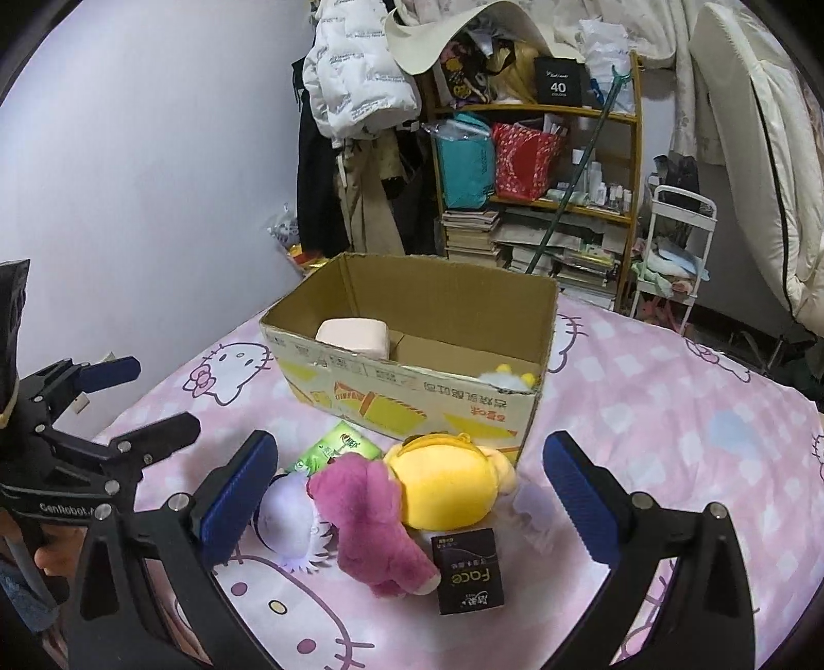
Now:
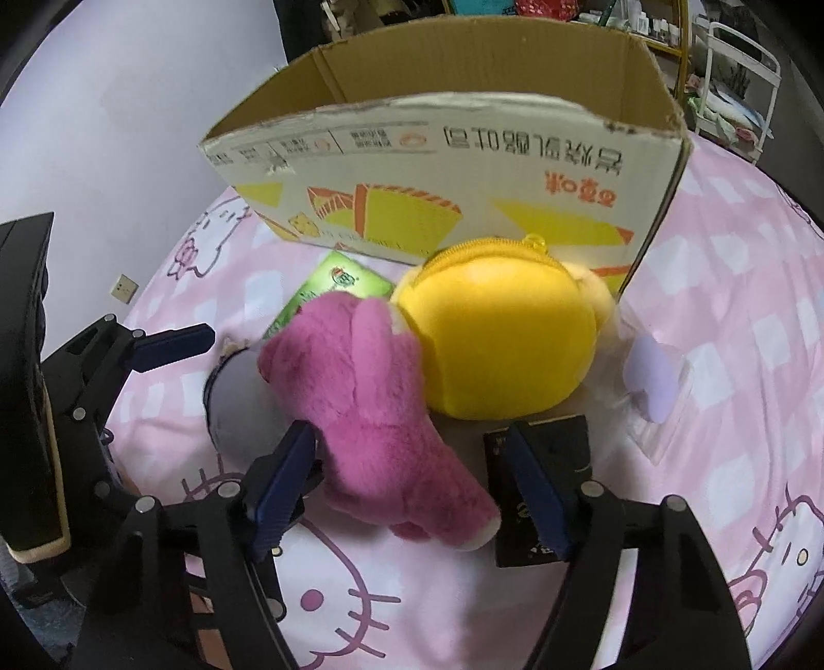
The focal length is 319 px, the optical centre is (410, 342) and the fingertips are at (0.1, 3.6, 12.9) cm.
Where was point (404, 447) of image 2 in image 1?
[389, 534]
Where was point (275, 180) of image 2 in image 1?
[313, 369]
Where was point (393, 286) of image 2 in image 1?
[383, 452]
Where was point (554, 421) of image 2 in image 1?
[474, 531]
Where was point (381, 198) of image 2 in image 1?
[382, 402]
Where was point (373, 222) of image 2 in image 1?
[373, 411]
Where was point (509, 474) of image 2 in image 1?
[445, 559]
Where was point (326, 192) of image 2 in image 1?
[348, 388]
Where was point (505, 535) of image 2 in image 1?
[444, 592]
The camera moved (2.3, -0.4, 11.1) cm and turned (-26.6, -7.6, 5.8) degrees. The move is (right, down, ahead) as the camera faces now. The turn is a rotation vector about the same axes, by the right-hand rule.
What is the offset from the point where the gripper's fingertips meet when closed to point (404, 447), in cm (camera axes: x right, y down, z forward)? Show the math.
Same point in image 1: (389, 534)
Lens distortion: too large to triangulate
Estimated depth ≈ 10.1 cm
Right of the camera ≈ -0.2 cm
Down from the camera ≈ 3.5 cm
From the fingertips = (right, down, depth) - fingertips = (-0.2, 3.5, 10.1) - (0.1, 3.6, 12.9) = (-0.3, -0.1, -2.8) cm
Is that point where the fingertips would close? maybe
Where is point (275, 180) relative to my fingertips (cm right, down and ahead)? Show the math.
Same point in image 1: (313, 369)
Lens distortion: too large to triangulate
Estimated depth ≈ 14.8 cm
Right of the camera ≈ -7.4 cm
Down from the camera ≈ -8.9 cm
From the fingertips = (right, down, depth) - fingertips = (-7.4, -8.9, 14.8) - (0.1, 3.6, 12.9) = (-7.5, -12.5, 1.9) cm
Is that point where the fingertips would close? no
